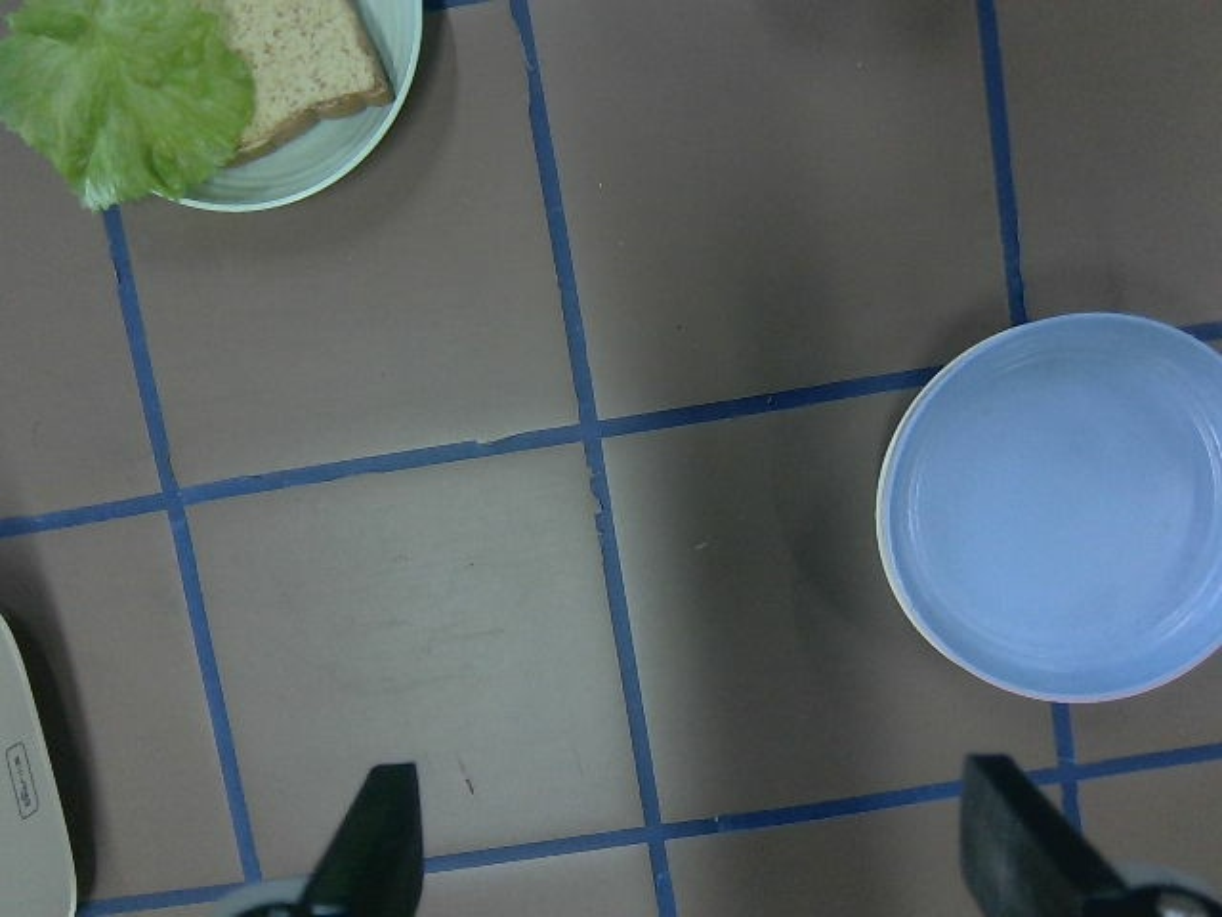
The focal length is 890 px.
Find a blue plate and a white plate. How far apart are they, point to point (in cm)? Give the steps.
Blue plate: at (1051, 486), depth: about 48.8 cm
White plate: at (333, 148), depth: about 47.7 cm
Offset across the image: about 43.2 cm
Depth offset = 48.8 - 47.7 = 1.1 cm
Straight-line distance = sqrt(offset across the image^2 + depth offset^2) = sqrt(43.2^2 + 1.1^2) = 43.2 cm
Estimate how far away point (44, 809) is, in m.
0.50
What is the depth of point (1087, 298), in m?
0.48
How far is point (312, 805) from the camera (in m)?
0.53
